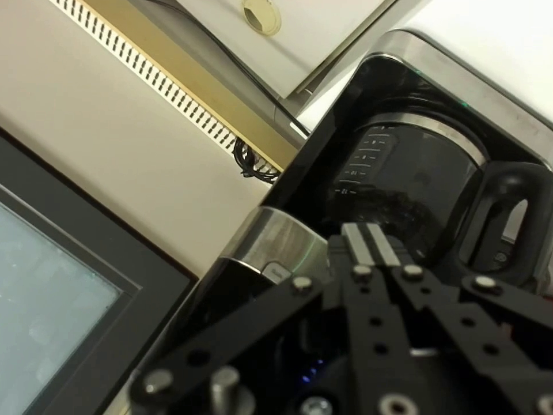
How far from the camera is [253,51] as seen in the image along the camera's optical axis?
2.386 feet

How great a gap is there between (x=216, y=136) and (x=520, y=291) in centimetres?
62.8

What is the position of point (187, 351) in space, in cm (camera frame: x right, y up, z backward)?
(-2.0, -3.2, -9.4)

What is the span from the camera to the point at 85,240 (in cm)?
59.9

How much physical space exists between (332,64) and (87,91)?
1.259 feet

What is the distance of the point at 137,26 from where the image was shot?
66.1cm

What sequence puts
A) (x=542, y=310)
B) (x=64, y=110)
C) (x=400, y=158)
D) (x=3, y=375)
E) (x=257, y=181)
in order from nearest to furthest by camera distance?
(x=542, y=310) → (x=400, y=158) → (x=3, y=375) → (x=64, y=110) → (x=257, y=181)

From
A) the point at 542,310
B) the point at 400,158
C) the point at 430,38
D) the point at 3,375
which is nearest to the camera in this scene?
the point at 542,310

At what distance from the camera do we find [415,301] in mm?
113

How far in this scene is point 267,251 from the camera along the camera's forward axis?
0.889 ft

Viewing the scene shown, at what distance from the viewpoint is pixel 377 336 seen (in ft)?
0.302

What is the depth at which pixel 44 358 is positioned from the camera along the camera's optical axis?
596 mm

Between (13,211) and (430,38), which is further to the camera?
(13,211)

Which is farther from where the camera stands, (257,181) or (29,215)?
(257,181)

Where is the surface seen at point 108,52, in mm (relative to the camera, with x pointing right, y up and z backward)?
(-270, 250, -687)

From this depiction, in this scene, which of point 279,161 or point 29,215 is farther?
point 279,161

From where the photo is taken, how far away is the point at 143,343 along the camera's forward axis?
59.0cm

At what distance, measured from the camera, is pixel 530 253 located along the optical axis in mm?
297

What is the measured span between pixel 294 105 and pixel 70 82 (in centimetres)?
36.4

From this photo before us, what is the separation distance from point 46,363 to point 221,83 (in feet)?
1.621

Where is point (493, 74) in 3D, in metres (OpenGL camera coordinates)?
(0.195, 0.120, -0.376)

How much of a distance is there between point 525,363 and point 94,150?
658mm

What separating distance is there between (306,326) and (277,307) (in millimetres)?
13
